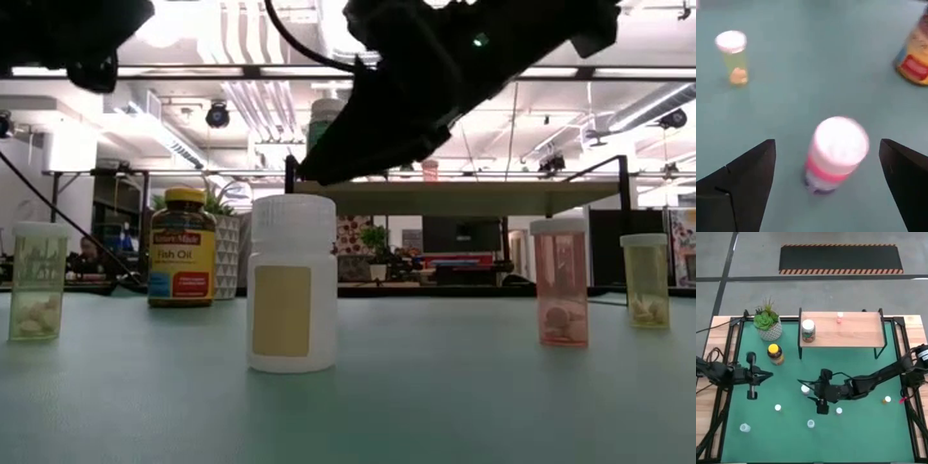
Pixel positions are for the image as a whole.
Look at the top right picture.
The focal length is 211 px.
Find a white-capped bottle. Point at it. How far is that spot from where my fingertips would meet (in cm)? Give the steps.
Where the fingertips would meet: at (833, 151), depth ≈ 10.9 cm
White-capped bottle: at (833, 155), depth ≈ 13.9 cm
Forward = object depth − fingertip depth = 13.9 − 10.9 = 3.0 cm
Right of the fingertips ≈ 0.3 cm
Down from the fingertips ≈ 0.8 cm
Straight-line distance = √(forward² + right² + down²) = √(3.0² + 0.3² + 0.8²) = 3.1 cm
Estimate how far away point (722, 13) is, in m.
0.327
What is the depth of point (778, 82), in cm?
26.6
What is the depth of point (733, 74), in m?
0.238
